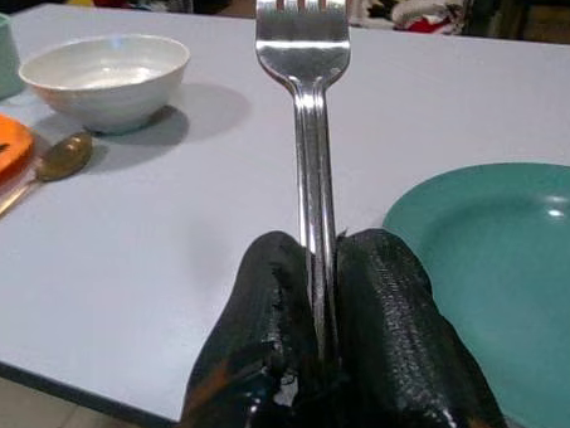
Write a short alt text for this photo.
Black gripper holding up a piece of cutlery at a table with dishes.

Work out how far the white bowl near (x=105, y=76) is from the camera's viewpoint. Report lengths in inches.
Roughly 20.6 inches

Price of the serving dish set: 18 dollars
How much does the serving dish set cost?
The serving dish set costs 18 dollars.

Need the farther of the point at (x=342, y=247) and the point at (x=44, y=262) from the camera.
The point at (x=44, y=262)

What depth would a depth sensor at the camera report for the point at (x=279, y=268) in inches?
Roughly 3.1 inches

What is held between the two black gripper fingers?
A metal fork

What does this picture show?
A black two-fingered gripper holds a silver fork above a pale table set with a white bowl, a spoon, a green plate and an orange item at the edge.

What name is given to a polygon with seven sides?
A heptagon

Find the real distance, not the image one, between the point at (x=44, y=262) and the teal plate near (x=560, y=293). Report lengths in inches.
Roughly 12.6 inches

